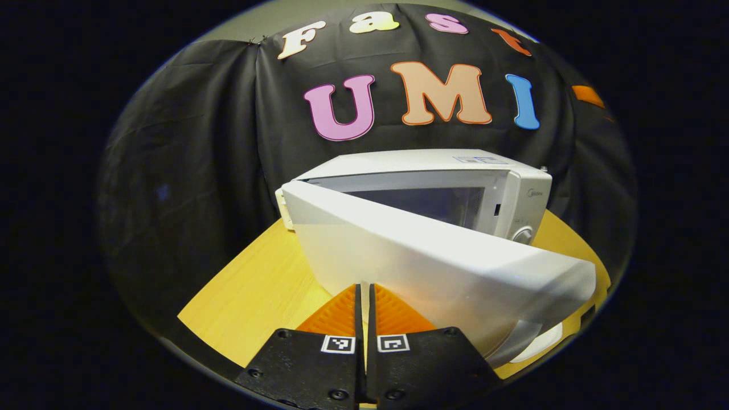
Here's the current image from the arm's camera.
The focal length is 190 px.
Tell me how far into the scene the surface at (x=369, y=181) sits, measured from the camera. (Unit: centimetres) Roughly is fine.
Around 23 centimetres
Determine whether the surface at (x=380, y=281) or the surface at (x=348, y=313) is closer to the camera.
The surface at (x=348, y=313)
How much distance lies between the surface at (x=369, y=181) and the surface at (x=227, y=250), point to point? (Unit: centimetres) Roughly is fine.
Around 71 centimetres
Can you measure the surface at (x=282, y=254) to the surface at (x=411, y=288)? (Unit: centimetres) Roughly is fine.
Around 47 centimetres
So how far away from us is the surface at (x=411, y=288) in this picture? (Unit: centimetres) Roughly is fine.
Around 12 centimetres
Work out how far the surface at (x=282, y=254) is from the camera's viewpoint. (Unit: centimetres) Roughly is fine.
Around 49 centimetres
